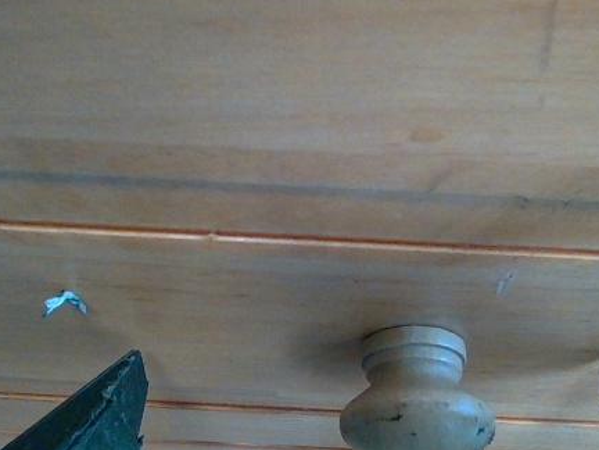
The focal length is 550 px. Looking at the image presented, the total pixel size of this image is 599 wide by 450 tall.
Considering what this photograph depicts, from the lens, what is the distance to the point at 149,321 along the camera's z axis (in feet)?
0.311

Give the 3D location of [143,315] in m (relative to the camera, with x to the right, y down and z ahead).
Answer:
(-0.026, 0.015, 0.094)

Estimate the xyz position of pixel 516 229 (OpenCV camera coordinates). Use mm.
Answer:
(28, 1, 69)

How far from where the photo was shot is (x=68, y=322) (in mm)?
97

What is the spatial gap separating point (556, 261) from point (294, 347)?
4.8 cm

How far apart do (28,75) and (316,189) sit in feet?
0.107

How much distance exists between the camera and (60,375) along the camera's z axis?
0.387 ft

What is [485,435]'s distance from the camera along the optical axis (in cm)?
8.4

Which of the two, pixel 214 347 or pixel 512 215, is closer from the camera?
pixel 512 215

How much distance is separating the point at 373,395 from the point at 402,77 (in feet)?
0.167

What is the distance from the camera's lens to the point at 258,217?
70mm

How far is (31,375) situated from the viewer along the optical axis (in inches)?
4.69

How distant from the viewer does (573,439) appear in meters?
0.135

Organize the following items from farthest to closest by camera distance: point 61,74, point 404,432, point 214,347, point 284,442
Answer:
point 284,442 → point 214,347 → point 404,432 → point 61,74

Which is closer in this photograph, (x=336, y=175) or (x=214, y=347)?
(x=336, y=175)

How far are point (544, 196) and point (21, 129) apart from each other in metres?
0.060

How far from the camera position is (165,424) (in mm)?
143

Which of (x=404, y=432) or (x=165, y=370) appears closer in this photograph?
(x=404, y=432)

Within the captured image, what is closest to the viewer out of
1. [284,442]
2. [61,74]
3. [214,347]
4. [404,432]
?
[61,74]

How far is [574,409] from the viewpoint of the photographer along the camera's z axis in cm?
11.8

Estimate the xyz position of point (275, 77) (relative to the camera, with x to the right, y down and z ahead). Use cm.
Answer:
(-0.2, -1.5, 5.5)

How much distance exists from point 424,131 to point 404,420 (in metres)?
0.044

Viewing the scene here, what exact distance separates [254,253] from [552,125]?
0.041 m
